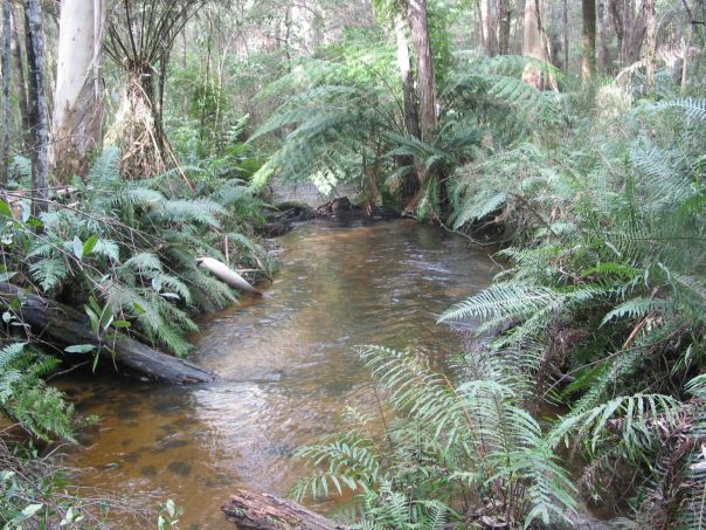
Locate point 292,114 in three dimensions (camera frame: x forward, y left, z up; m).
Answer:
(8.85, 0.87, 2.19)

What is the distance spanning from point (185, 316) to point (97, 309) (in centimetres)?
252

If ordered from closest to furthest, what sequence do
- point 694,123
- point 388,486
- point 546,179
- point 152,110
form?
point 388,486, point 694,123, point 546,179, point 152,110

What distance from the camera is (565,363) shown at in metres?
3.07

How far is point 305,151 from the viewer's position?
8711mm

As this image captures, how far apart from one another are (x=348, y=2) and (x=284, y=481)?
19.5 m

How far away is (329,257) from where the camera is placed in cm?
693

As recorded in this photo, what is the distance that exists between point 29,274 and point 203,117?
6549 millimetres

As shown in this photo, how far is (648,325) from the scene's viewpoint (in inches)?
105

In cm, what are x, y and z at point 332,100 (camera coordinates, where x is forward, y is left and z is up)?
(903, 30, 244)

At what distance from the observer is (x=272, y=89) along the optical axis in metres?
8.80

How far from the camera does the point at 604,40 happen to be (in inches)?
615

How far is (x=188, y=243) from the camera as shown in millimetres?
5254

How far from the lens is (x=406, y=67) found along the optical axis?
29.6 ft

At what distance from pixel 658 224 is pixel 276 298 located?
357 centimetres

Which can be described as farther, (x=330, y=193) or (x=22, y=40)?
(x=22, y=40)

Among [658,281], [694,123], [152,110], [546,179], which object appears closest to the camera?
[658,281]

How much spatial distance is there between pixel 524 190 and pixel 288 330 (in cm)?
236

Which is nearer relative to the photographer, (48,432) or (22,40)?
(48,432)

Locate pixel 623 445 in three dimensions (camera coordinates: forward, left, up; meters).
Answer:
(2.15, -0.95, -0.63)

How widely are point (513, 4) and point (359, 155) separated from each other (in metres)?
9.57

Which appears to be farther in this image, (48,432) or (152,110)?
(152,110)

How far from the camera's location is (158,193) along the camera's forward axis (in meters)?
4.83
